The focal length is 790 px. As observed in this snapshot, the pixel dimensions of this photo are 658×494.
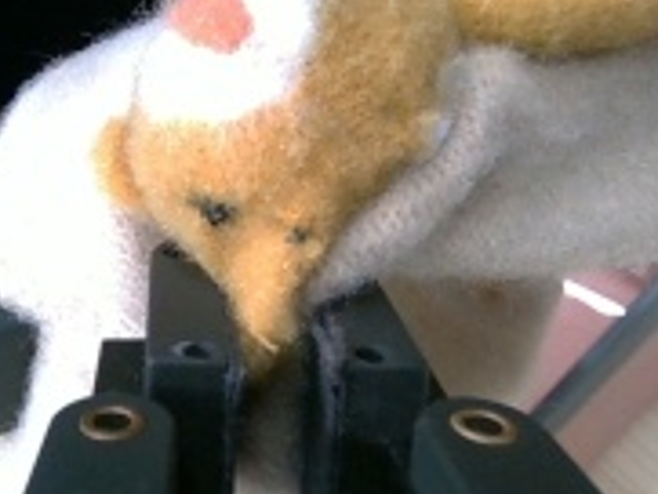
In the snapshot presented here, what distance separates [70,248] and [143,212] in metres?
0.014

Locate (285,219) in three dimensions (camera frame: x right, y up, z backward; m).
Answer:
(-0.005, 0.003, -0.089)

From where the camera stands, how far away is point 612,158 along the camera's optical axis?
4.13 inches

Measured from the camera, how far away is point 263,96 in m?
0.088

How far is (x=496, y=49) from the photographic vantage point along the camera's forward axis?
99mm

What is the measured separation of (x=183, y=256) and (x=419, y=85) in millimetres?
35

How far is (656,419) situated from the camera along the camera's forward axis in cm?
31.9

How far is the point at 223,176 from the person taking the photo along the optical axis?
0.088m

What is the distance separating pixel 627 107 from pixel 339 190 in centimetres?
3.9

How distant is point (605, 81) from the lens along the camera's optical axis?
0.103 meters

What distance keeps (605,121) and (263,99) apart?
0.141 feet

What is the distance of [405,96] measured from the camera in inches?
3.60

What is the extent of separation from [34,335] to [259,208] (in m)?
0.046

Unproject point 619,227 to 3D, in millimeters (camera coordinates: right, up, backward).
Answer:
(35, 3, -108)

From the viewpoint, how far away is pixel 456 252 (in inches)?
4.00

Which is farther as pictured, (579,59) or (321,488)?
(579,59)

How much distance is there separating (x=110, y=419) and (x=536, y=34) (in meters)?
0.067

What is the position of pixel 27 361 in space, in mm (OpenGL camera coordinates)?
(-47, -18, -116)

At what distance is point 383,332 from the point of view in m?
0.085
